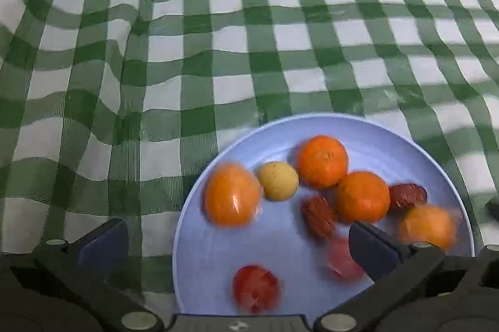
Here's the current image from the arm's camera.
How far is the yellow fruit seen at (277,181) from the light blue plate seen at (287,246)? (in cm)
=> Estimated: 4.4cm.
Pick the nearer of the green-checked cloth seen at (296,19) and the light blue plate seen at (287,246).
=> The light blue plate, I think.
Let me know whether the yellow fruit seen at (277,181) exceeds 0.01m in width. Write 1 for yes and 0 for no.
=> 1
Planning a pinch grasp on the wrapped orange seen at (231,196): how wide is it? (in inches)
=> About 1.5in, judging by the image.
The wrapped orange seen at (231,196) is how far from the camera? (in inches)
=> The depth is 8.1in.
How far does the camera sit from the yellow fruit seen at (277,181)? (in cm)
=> 22.0cm from the camera.
